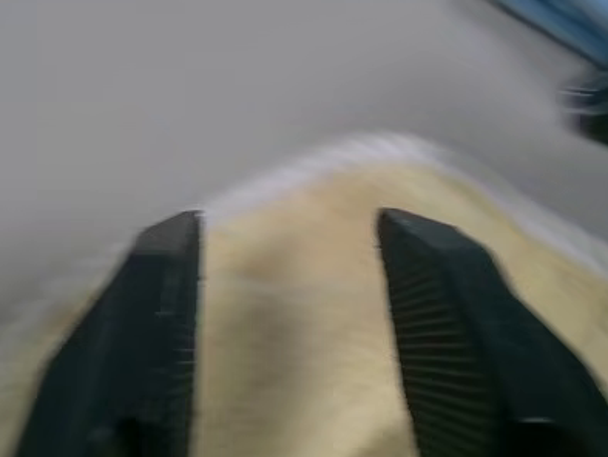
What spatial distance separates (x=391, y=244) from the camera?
9.7 centimetres

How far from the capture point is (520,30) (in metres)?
0.38

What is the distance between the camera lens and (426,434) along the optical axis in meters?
0.08

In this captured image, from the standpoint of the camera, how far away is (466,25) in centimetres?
36.4

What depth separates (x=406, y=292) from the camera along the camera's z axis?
0.295 feet

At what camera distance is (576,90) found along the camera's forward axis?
14.2cm

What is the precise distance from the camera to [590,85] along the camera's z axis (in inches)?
5.58

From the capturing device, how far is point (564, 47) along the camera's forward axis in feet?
1.22
